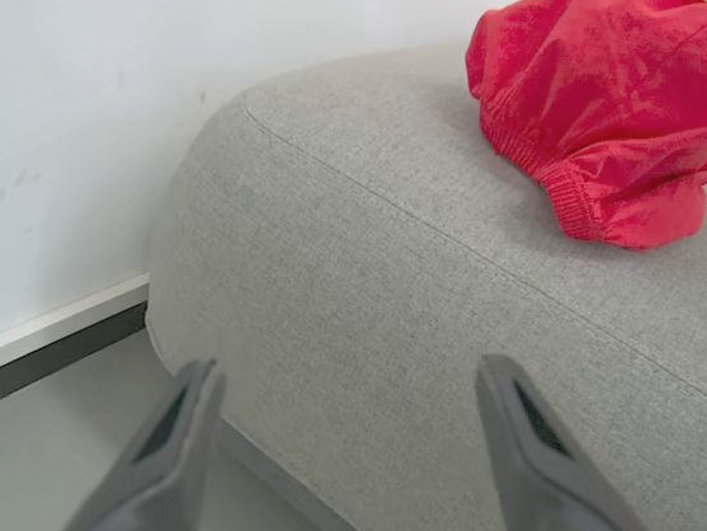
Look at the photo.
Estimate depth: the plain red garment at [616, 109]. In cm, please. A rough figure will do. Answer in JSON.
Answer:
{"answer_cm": 34}
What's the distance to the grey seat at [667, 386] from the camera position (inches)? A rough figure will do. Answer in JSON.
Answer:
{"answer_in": 12}
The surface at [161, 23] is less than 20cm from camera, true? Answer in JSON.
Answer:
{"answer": false}
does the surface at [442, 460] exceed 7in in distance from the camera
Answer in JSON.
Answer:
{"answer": true}
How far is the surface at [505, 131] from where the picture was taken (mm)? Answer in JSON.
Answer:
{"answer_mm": 387}
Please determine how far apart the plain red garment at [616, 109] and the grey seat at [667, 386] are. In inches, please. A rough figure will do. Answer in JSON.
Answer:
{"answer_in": 6}
